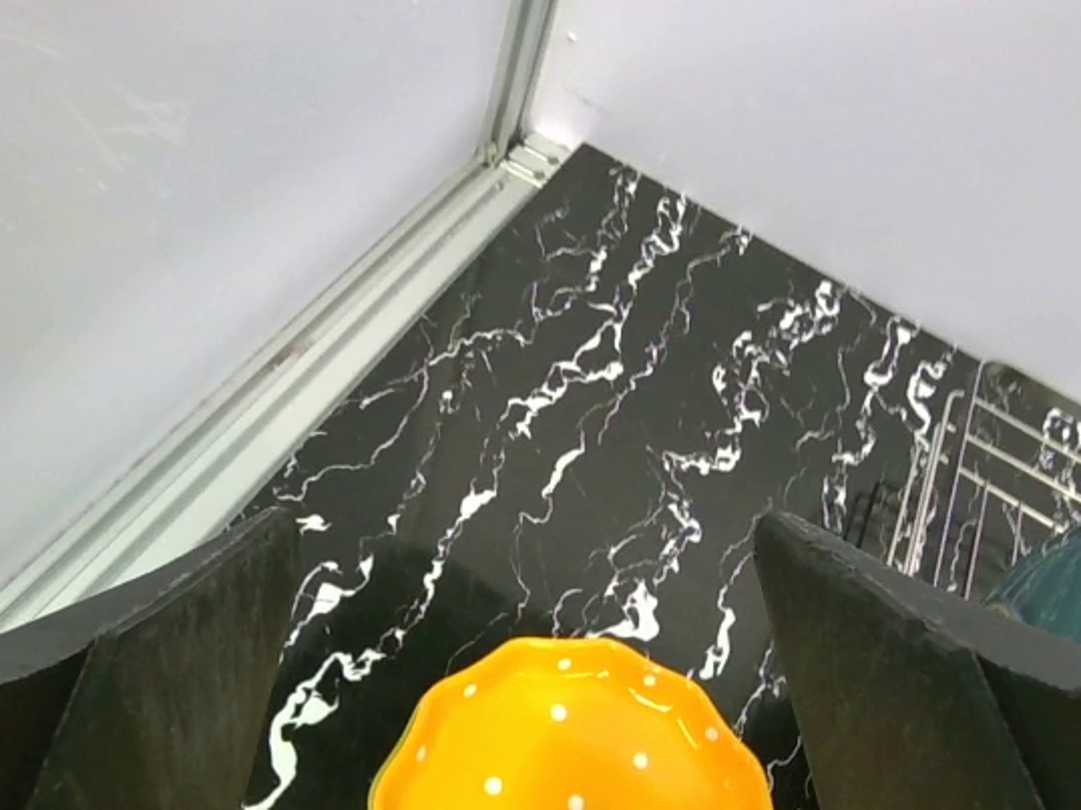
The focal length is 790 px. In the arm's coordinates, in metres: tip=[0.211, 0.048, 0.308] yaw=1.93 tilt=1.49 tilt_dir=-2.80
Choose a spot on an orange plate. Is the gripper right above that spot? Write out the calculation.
Orange plate: at (565, 774)
Going straight down, the gripper lands at: (405, 796)
Gap right in the picture ≈ 0.077 m
Gap up in the picture ≈ 0.015 m
Picture right, in the arm's axes = (cos(yaw), sin(yaw)) = (cos(1.93), sin(1.93)) = (-0.352, 0.936)
Picture up, in the arm's axes = (-sin(yaw), cos(yaw)) = (-0.936, -0.352)
Move = gap right × picture right + gap up × picture up = 0.077 × (-0.352, 0.936) + 0.015 × (-0.936, -0.352) = (-0.041, 0.067) m
Target = tip + move = (0.211, 0.048) + (-0.041, 0.067) = (0.170, 0.115) m
Length of the move = √((-0.041)² + 0.067²) = 0.079 m
Lined up (within 0.02 m)? 0.079 ≥ 0.02, so no
